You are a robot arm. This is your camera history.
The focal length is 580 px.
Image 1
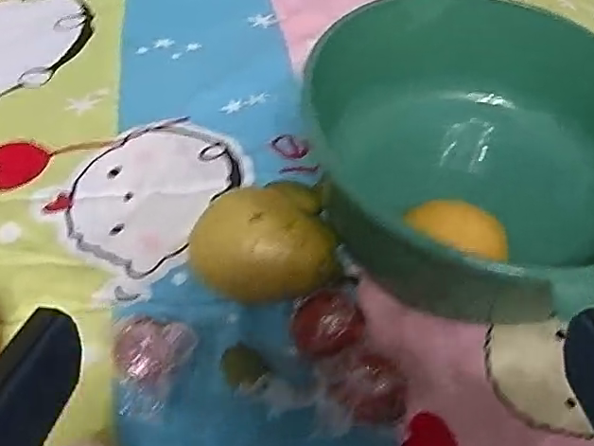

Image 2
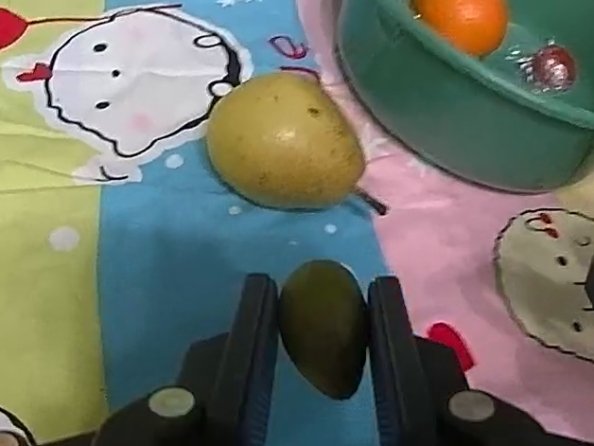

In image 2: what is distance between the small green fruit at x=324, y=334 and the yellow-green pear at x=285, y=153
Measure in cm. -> 11.4 centimeters
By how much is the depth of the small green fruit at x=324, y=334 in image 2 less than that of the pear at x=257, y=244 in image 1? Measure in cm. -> 12.8 centimeters
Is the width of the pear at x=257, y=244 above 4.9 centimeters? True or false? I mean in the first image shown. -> True
